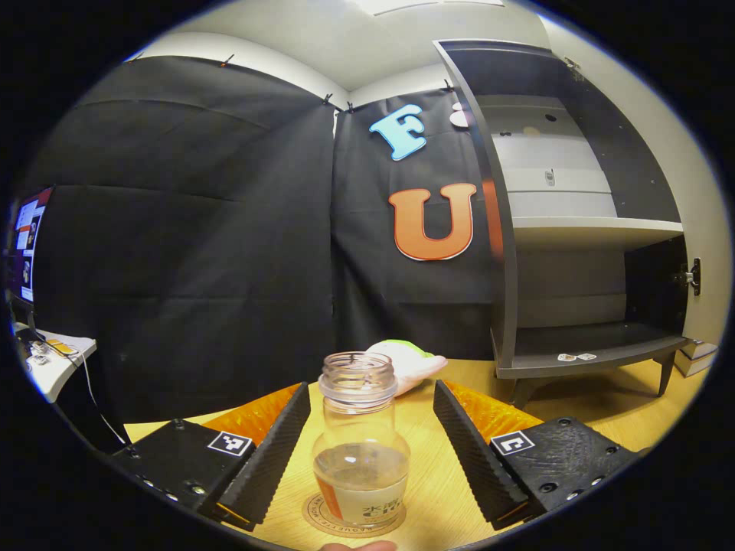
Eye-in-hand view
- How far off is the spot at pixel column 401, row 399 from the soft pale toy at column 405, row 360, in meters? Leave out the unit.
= 0.090
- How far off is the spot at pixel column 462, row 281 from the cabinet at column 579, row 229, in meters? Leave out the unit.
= 0.470
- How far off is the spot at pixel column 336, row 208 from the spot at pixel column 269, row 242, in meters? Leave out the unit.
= 0.302
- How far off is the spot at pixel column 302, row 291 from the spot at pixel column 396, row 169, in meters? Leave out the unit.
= 0.607
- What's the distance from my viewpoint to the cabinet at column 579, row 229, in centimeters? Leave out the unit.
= 20.3
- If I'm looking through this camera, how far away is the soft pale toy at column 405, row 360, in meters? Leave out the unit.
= 0.401
